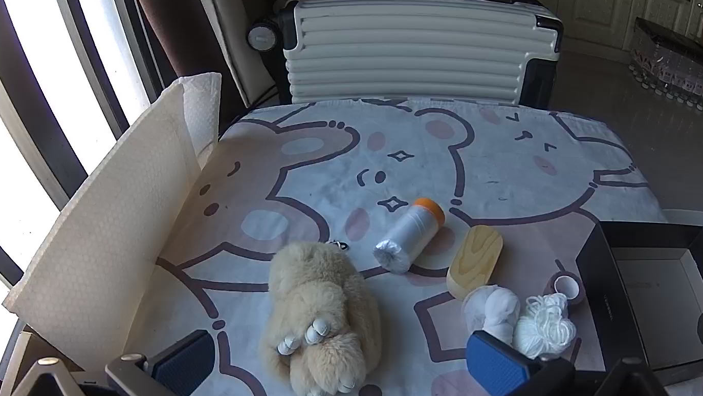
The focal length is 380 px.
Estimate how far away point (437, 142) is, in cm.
55.8
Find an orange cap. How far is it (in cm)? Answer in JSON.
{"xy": [424, 202], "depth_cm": 42.2}
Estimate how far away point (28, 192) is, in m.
0.393
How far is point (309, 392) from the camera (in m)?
0.317
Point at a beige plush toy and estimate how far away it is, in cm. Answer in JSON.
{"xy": [322, 332], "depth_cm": 30.9}
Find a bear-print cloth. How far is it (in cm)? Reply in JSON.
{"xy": [336, 168], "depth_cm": 53.8}
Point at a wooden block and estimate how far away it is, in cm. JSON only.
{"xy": [470, 269], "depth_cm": 38.0}
